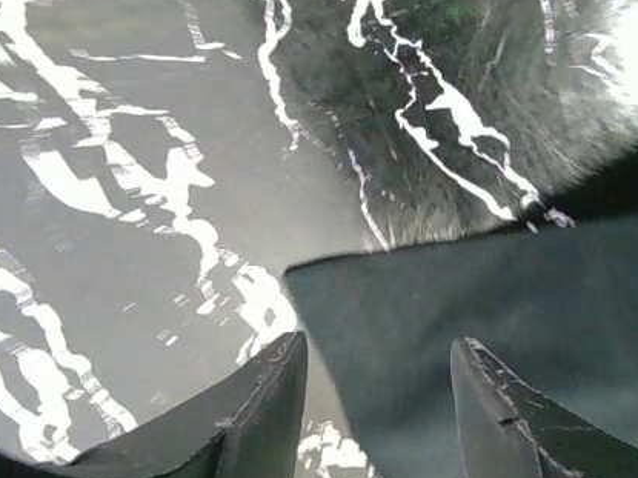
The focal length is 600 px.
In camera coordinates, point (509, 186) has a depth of 0.165 m.
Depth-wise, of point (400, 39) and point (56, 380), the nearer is point (400, 39).
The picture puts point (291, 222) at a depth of 0.189 m.
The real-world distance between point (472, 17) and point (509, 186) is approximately 0.046 m.
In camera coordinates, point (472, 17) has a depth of 0.150 m.
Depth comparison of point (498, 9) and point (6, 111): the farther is point (6, 111).
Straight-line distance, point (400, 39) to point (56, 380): 0.190 m.
